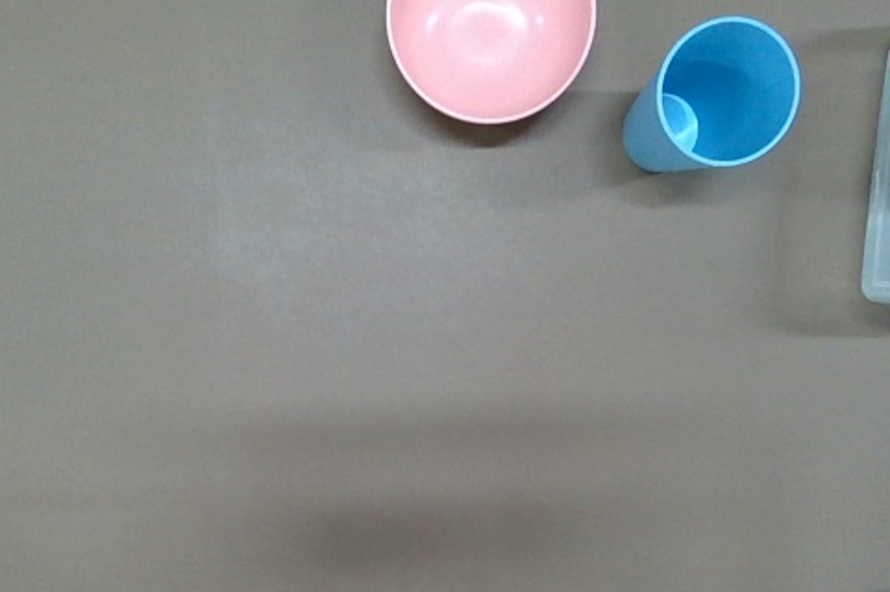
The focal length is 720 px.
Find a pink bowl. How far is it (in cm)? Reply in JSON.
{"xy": [491, 24], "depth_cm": 49.8}
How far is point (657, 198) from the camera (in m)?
0.523
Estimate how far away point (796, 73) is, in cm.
40.8
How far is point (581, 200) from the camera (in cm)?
52.4
